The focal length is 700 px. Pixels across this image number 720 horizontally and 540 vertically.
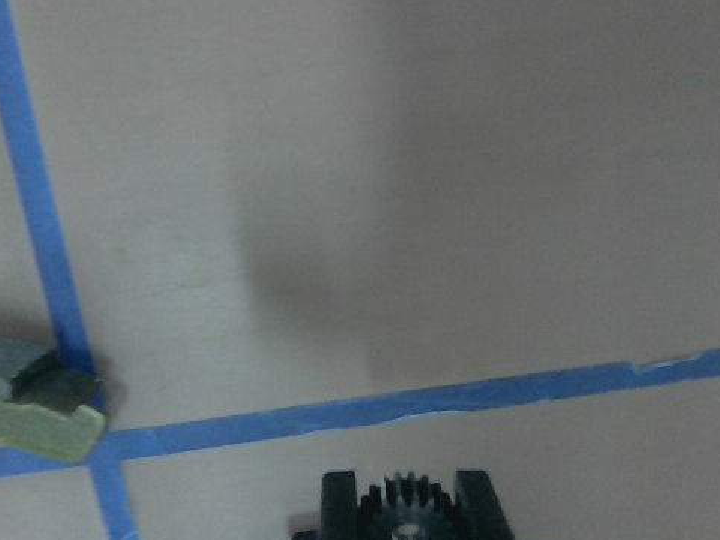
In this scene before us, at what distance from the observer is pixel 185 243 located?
21.4 centimetres

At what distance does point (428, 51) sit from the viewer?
0.208m

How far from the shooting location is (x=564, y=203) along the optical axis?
0.218m

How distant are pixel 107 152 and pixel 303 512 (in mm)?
131

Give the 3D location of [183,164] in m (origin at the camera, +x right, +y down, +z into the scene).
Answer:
(-0.054, -0.032, 0.210)

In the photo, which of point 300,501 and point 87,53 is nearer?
point 87,53

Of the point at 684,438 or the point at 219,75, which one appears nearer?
the point at 219,75

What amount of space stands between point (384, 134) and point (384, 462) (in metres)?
0.106

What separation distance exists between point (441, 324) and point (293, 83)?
0.289 feet

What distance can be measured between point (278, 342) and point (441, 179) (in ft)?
0.239

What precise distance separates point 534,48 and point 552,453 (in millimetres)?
130

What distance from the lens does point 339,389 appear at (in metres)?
0.225

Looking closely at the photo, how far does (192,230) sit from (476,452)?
0.117 meters

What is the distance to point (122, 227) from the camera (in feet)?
0.697

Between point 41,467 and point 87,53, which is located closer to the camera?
point 87,53

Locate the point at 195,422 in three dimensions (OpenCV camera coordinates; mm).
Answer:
(-53, 49, 224)

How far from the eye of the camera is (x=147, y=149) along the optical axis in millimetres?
209

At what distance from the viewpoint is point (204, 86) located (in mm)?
207

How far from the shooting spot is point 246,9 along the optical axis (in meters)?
0.204

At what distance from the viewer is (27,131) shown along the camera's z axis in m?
0.206

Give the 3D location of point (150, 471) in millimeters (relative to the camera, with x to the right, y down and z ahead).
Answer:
(-68, 66, 226)
